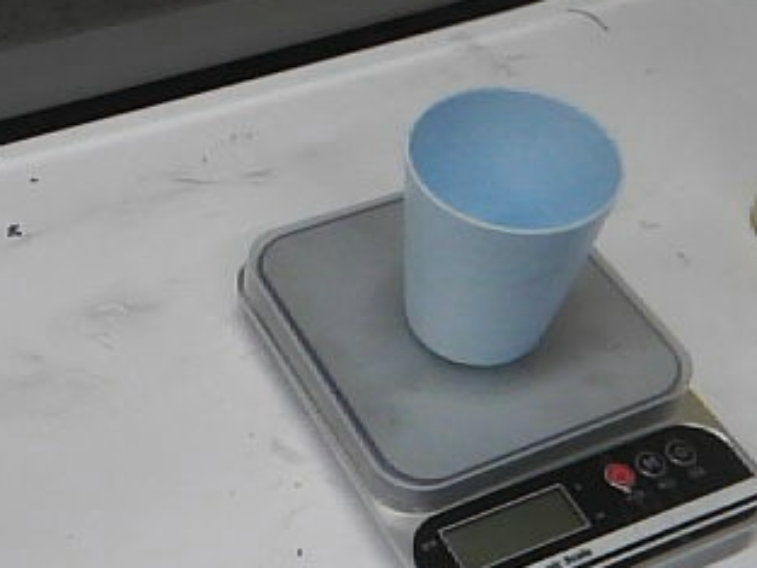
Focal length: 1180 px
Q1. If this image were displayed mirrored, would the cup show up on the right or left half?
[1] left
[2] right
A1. [1]

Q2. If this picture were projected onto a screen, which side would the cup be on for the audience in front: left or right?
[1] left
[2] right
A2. [2]

